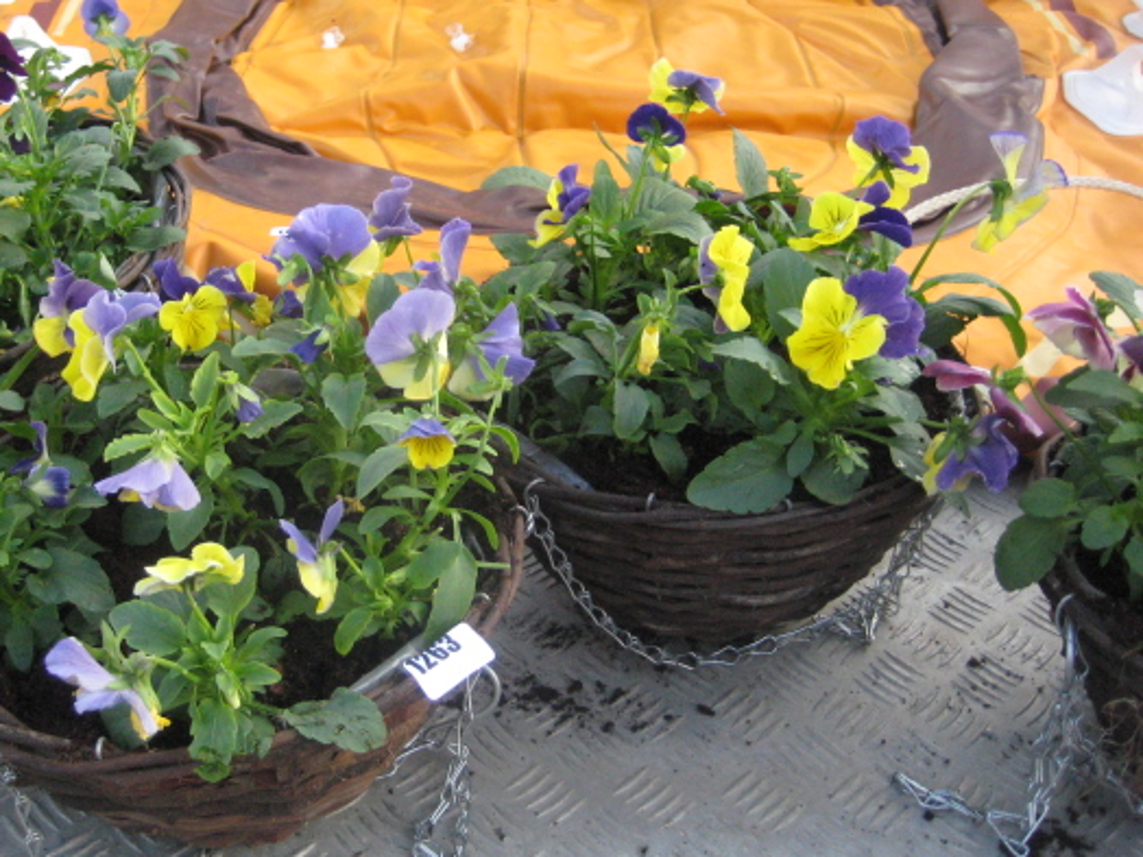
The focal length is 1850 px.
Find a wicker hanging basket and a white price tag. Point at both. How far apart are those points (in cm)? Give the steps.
Wicker hanging basket: at (254, 779), depth ≈ 103.4 cm
White price tag: at (448, 661), depth ≈ 104.2 cm
Offset in the image plane ≈ 12.7 cm
Depth offset = 104.2 - 103.4 = 0.8 cm
Distance = √(offset in the image plane² + depth offset²) = √(12.7² + 0.8²) = 12.7 cm
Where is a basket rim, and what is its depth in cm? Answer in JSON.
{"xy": [118, 759], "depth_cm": 100.1}
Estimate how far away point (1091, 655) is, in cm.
113.3
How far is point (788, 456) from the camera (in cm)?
116.3
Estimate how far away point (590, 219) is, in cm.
123.2
